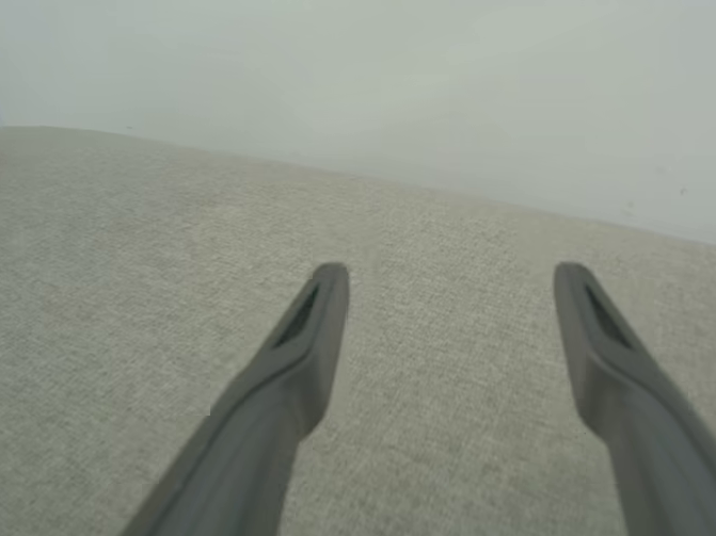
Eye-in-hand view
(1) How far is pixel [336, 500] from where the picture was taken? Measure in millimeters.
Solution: It's about 144 mm away.
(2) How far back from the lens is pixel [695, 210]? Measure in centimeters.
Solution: The depth is 39.4 cm.
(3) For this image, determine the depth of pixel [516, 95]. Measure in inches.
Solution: 17.1 in or so.
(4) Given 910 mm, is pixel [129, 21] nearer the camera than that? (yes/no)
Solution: yes
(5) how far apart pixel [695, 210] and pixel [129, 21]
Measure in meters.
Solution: They're about 0.657 m apart.
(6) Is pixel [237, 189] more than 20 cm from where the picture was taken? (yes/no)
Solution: yes
